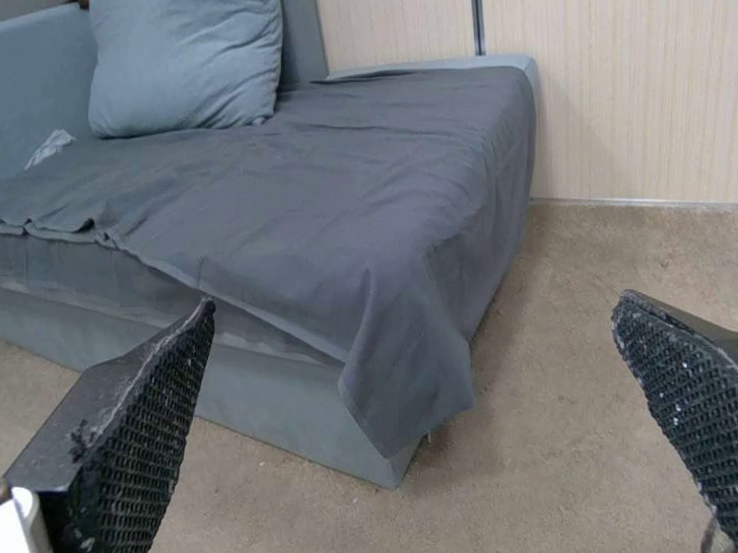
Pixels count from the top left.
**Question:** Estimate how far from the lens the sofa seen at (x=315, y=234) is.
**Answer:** Around 62.6 centimeters

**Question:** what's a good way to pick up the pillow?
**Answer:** pinch it firmly by a corner or edge and lift, since it's soft and will squash in the grip.

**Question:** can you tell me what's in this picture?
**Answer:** a gripper's two black textured fingers are in front of a blue-grey couch with a dark grey cover and a cushion, next to a pale panelled wall.

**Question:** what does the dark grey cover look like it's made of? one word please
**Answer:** fabric

